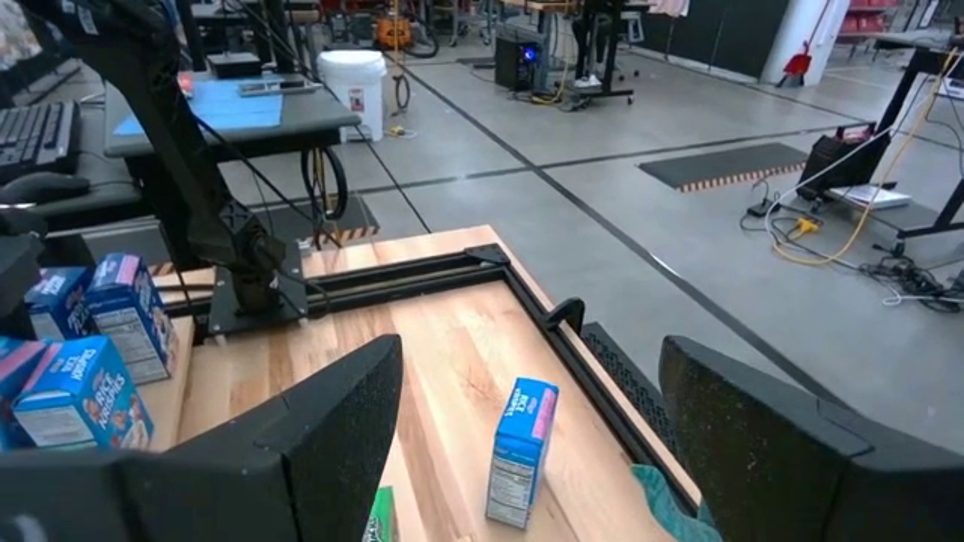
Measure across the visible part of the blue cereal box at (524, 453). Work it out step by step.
Real size ≈ 4.1 cm
Endpoints: (494, 445), (543, 458)
Size in pixels = √((543 - 494)² + (458 - 445)²) = 51 px
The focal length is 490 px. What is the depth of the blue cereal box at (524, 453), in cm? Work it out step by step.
Distance = focal length × real size / size in pixels = 490 × 4.1 / 51 = 39.4 cm
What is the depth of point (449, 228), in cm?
262.3
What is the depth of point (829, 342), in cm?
194.7
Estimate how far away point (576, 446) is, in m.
0.528
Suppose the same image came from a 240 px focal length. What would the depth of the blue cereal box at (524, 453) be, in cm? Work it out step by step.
Distance = focal length × real size / size in pixels = 240 × 4.1 / 51 = 19.3 cm
